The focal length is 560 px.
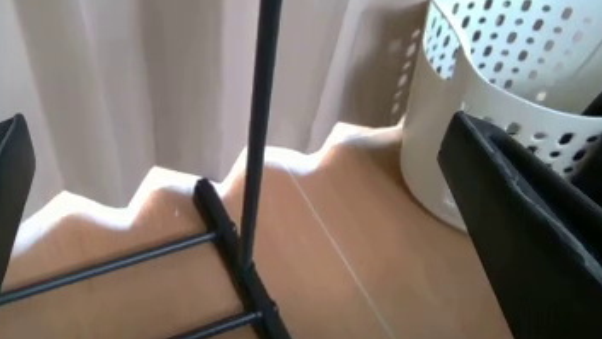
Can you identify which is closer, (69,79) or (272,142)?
(69,79)

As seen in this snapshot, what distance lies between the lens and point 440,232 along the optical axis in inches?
41.26

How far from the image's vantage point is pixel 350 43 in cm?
96.6

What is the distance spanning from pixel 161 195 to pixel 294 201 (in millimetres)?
246

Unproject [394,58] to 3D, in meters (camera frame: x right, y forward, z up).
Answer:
(0.163, 1.045, 0.201)

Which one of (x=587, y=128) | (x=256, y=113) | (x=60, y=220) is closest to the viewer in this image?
(x=256, y=113)

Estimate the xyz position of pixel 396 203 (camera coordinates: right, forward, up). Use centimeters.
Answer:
(17.0, 108.2, -6.1)

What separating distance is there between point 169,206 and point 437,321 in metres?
0.480

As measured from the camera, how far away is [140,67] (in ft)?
2.705

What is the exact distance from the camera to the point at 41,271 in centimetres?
86.5

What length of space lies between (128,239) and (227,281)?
0.189 meters

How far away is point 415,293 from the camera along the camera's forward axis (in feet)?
3.119

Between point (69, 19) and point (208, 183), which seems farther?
point (208, 183)

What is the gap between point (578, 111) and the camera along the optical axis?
1.130 m

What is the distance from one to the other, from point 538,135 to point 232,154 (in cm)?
48.2

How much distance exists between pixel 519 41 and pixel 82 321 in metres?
0.923

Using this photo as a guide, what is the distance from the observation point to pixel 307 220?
40.24 inches

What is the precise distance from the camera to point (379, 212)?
1.059 m

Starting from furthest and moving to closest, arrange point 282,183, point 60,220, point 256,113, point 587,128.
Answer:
point 282,183, point 60,220, point 587,128, point 256,113

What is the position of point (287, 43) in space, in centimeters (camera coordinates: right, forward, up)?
(-2.5, 92.4, 20.8)

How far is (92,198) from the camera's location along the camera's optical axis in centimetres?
93.3

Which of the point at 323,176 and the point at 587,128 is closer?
the point at 587,128

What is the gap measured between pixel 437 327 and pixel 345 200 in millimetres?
273
